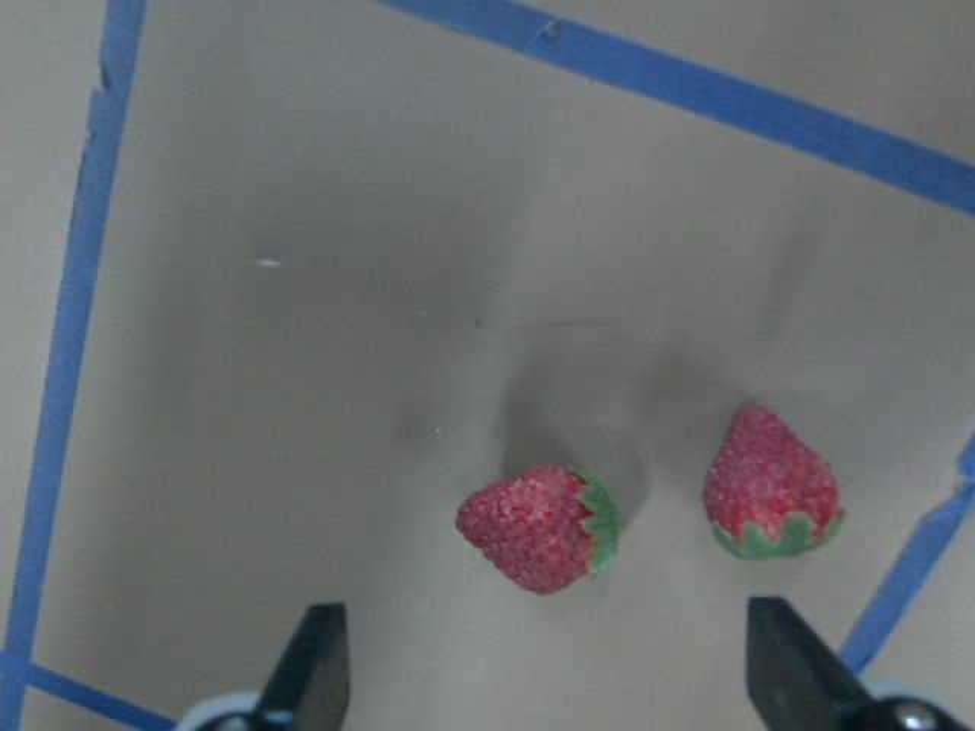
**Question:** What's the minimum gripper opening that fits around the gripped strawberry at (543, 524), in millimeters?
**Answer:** 33

